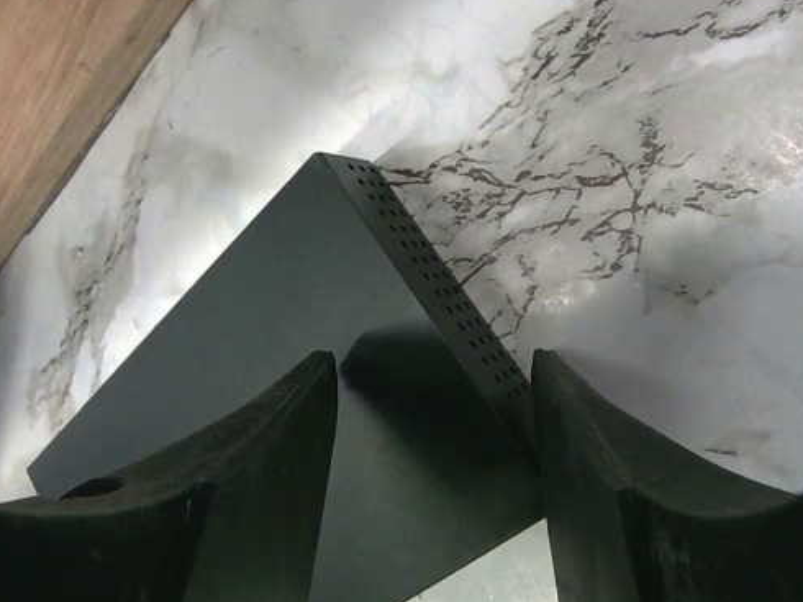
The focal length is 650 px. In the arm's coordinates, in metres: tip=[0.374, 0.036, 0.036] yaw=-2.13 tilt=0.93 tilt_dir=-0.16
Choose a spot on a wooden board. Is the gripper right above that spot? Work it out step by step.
Wooden board: at (56, 0)
Where the gripper would land: (433, 369)
Error right in the picture ≈ -0.142 m
Error up in the picture ≈ 0.113 m
Picture right, in the arm's axes = (cos(yaw), sin(yaw)) = (cos(-2.13), sin(-2.13)) = (-0.531, -0.848)
Picture up, in the arm's axes = (-sin(yaw), cos(yaw)) = (0.848, -0.531)
Move = error right * picture right + error up * picture up = -0.142 * (-0.531, -0.848) + 0.113 * (0.848, -0.531) = (0.171, 0.060) m
New position = tip + move = (0.374, 0.036) + (0.171, 0.060) = (0.545, 0.096) m
Distance to move = sqrt(0.171^2 + 0.060^2) = 0.181 m
Lined up (within 0.02 m)? 0.181 >= 0.02, so no
